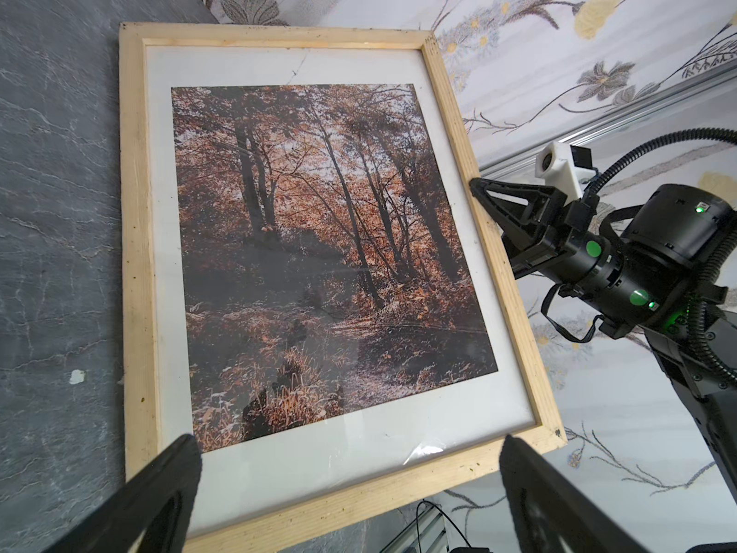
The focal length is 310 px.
From this vantage point, how far off is the point at (x=371, y=62)? Roughly is fine. Tell me briefly. Answer: Roughly 35 centimeters.
The point at (x=312, y=261) to the point at (x=465, y=91), how far? Roughly is fine. Tell me briefly. Answer: The distance is about 63 centimeters.
Is the distance from the camera to the point at (x=465, y=91) smaller than the distance from the camera to the point at (x=333, y=420)? Yes or no? Answer: No.
